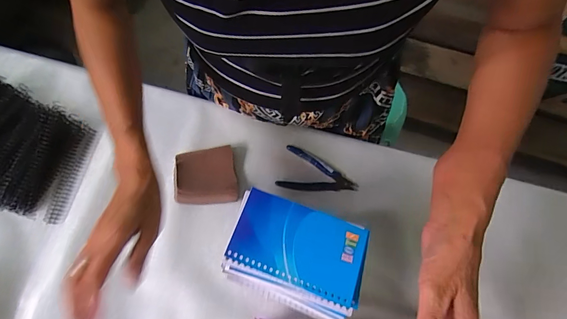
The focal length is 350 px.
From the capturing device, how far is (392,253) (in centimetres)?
49.9

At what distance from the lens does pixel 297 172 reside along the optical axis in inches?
21.30

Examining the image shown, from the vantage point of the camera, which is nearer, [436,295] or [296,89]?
[436,295]

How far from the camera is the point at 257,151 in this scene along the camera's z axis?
548 mm

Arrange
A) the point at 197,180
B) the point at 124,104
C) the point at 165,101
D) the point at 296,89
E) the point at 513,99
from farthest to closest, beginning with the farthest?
the point at 165,101 → the point at 197,180 → the point at 296,89 → the point at 124,104 → the point at 513,99

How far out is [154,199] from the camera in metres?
0.338

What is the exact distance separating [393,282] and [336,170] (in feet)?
0.573

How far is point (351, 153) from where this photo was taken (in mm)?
571

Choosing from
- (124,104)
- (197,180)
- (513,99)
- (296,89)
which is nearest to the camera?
(513,99)

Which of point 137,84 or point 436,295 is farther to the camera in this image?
point 137,84

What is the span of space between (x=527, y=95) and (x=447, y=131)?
1.138 m

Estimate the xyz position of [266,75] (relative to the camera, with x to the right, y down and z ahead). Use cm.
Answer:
(-2.1, -10.3, 42.6)

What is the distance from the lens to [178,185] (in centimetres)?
49.2

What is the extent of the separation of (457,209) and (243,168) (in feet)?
1.000

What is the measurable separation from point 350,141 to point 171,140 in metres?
0.291

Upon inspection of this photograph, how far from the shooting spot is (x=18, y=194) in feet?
1.517

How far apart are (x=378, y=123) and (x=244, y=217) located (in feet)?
1.128

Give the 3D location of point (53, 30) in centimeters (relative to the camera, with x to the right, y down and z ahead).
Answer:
(-105.6, -59.5, 150.9)

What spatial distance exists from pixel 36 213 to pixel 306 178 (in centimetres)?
39.7

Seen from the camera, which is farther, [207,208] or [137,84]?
[207,208]

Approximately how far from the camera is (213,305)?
456 mm

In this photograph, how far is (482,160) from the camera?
12.94 inches

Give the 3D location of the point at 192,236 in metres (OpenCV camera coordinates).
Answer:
(-0.132, 0.111, 0.492)
